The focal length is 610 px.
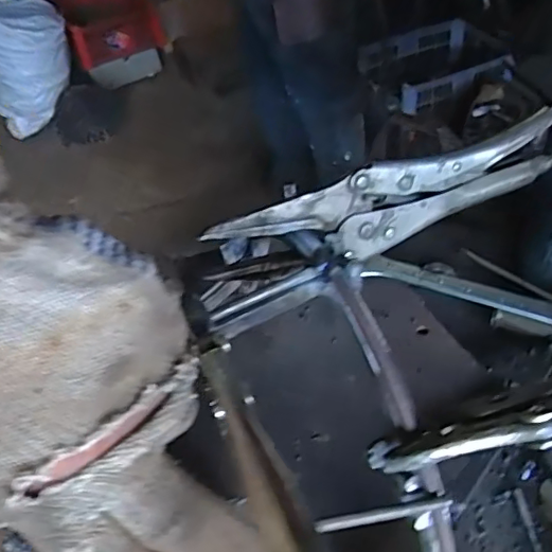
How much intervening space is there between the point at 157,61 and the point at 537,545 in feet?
7.793

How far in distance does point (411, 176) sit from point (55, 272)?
18.5 cm

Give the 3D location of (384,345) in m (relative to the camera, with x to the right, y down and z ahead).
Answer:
(0.045, 0.029, 0.249)

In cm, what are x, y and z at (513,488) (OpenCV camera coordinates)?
(12.8, 11.4, 31.6)

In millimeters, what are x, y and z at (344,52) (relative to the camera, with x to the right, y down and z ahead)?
(149, -479, 1302)

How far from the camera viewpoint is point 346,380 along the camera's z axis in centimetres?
38.6

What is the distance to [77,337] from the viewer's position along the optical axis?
0.185 metres

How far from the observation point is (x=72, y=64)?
239.5cm

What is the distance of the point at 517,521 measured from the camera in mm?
306

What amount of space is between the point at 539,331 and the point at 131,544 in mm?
303

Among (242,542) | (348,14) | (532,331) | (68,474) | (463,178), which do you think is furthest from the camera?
(348,14)

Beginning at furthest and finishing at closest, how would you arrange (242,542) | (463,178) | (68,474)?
(463,178), (242,542), (68,474)

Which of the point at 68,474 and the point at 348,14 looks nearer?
the point at 68,474

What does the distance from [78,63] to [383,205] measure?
2.345 meters

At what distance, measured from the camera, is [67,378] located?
0.181 m

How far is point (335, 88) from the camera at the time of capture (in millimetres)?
1288

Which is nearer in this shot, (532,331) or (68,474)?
(68,474)

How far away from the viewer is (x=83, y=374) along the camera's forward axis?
0.183 meters

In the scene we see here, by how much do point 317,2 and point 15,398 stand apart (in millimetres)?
1300

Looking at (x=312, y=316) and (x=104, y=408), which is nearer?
(x=104, y=408)

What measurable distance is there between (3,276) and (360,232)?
6.95 inches

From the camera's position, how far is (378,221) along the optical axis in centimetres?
31.0

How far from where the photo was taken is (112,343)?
7.44 inches
